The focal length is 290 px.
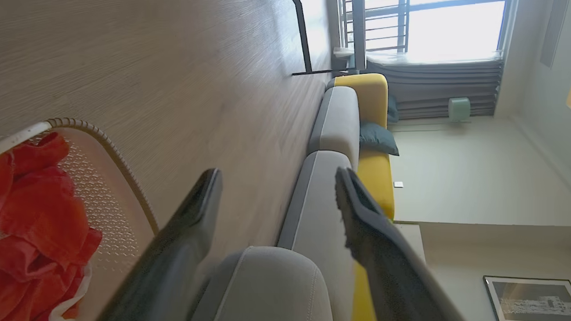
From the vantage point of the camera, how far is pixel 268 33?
1.363 m

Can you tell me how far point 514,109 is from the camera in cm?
332.5

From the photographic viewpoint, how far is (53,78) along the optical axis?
0.440 meters

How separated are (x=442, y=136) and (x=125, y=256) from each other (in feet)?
11.739

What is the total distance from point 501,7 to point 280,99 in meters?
3.186

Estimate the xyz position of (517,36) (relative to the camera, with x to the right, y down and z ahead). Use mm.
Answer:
(2523, -1340, 2904)

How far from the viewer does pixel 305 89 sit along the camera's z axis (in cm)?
208.4

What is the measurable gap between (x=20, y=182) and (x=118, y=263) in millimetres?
208

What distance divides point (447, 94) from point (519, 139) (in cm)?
90.2

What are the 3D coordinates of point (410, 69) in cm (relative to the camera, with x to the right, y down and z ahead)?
(152.9, -111.7, 338.0)

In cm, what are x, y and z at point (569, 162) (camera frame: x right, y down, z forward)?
(262.8, 2.2, 252.6)

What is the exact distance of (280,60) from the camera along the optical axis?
1.556 m

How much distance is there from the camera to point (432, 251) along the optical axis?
2.542m

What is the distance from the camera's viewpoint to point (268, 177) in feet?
4.448

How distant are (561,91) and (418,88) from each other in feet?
4.481

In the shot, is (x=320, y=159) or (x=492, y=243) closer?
(x=320, y=159)

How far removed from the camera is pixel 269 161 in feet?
4.554

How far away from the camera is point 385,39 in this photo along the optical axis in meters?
3.499

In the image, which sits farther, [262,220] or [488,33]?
[488,33]

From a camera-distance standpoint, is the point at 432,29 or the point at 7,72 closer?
the point at 7,72

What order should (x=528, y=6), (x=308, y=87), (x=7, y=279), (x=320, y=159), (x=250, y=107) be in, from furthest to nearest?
(x=528, y=6) → (x=308, y=87) → (x=320, y=159) → (x=250, y=107) → (x=7, y=279)

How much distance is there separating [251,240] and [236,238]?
0.131 m

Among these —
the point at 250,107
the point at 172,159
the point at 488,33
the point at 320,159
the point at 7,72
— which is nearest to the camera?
the point at 7,72
